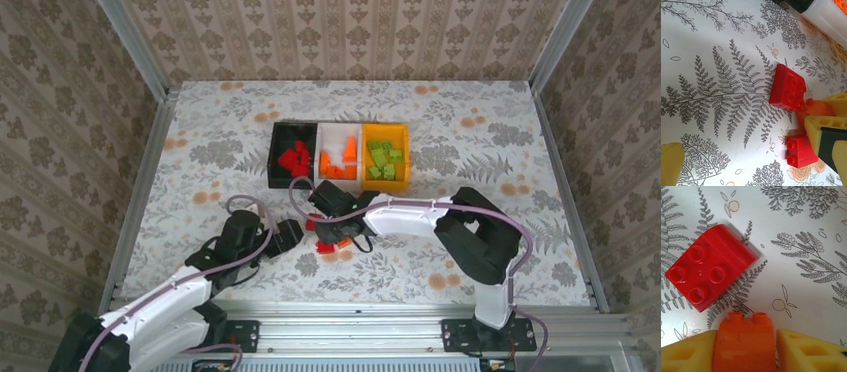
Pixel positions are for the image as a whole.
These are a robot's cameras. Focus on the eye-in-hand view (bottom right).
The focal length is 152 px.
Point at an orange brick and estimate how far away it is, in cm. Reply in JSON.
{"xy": [744, 350], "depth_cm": 7.9}
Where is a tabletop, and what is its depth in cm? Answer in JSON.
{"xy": [806, 221], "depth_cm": 9.9}
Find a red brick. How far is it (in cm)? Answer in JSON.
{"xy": [710, 272], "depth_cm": 8.3}
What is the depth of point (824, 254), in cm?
9.8
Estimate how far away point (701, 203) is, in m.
0.10
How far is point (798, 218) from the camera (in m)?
0.10
